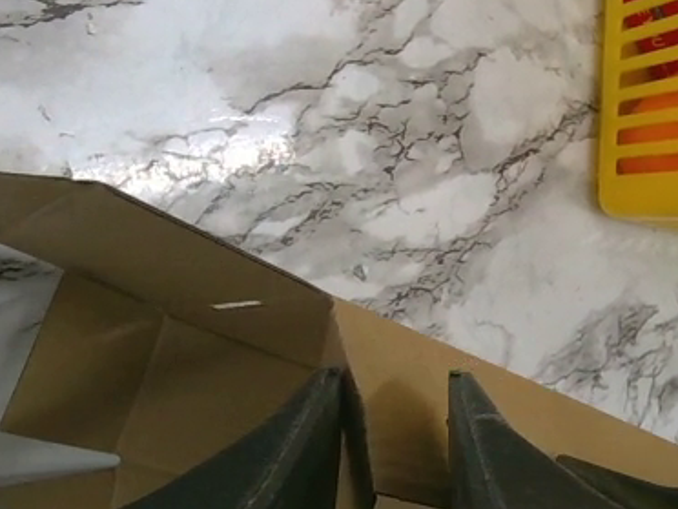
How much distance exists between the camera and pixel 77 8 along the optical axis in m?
0.225

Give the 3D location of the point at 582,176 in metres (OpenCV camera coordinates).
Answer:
(0.124, -0.040, 0.355)

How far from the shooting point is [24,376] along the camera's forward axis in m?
0.210

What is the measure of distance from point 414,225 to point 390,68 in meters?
0.063

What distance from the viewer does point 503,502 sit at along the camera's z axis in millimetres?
77

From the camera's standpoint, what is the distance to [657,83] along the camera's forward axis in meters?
0.320

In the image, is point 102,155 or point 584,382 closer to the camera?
point 102,155

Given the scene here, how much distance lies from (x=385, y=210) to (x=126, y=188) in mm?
100

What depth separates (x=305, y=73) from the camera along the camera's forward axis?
267mm

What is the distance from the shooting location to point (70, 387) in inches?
8.49

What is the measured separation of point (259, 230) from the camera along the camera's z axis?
25.5cm

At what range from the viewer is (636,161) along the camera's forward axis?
330 mm

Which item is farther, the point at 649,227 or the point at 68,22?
the point at 649,227

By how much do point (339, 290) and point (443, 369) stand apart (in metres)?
0.102

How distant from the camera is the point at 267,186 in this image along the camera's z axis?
257 mm

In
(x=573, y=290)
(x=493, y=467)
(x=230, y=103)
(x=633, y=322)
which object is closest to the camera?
(x=493, y=467)

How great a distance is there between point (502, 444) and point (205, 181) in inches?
6.64

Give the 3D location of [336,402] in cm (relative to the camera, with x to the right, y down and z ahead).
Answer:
(0.0, 2.7, 13.0)

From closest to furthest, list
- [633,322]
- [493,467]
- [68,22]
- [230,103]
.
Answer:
[493,467] < [68,22] < [230,103] < [633,322]

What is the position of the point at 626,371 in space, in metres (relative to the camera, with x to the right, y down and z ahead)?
(0.157, 0.064, 0.372)

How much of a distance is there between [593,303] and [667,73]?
0.385ft

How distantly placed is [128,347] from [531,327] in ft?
0.614

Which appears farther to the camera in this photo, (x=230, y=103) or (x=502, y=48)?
(x=502, y=48)
